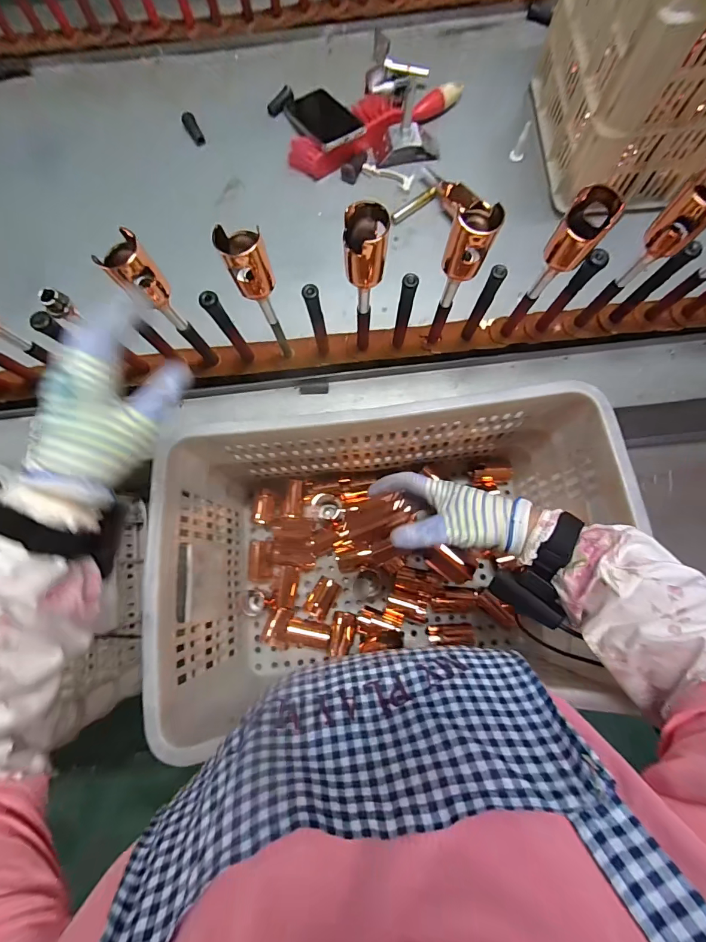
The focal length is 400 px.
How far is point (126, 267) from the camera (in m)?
0.364
